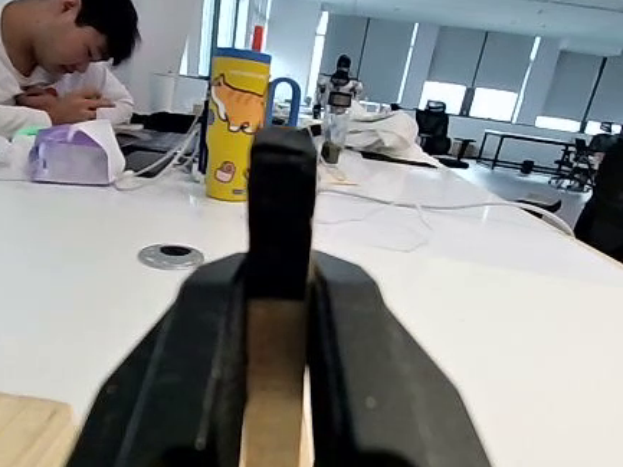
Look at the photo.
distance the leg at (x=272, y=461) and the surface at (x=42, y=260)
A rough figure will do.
Roughly 272mm.
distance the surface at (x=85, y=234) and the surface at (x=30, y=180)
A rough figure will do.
Roughly 197mm.
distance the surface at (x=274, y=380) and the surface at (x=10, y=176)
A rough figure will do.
Roughly 535mm.
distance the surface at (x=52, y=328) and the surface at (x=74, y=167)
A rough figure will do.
Roughly 362mm.
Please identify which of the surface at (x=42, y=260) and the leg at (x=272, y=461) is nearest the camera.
Looks like the leg at (x=272, y=461).
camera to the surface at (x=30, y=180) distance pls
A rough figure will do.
Close to 478mm.
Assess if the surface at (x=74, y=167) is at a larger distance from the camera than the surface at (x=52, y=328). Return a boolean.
True
